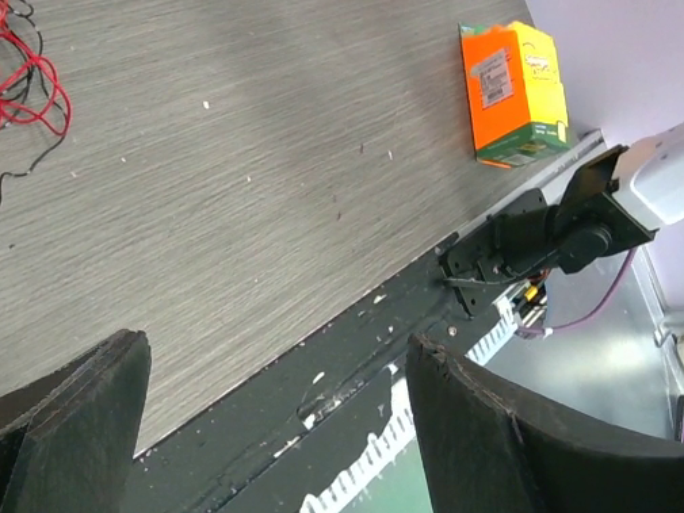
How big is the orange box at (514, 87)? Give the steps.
Actual span: about 14.0 cm
Opposite edges: (507, 24), (524, 163)
Span in pixels = sqrt((524 - 507)^2 + (163 - 24)^2) = 140 px
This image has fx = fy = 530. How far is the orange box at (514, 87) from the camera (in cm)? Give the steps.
Depth = focal length * actual span / span in pixels = 530 * 14.0 / 140 = 53.0 cm
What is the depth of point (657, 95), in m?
0.667
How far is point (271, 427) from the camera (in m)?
0.385
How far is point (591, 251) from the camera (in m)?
0.451
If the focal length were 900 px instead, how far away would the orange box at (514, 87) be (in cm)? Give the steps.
Depth = focal length * actual span / span in pixels = 900 * 14.0 / 140 = 90.0 cm
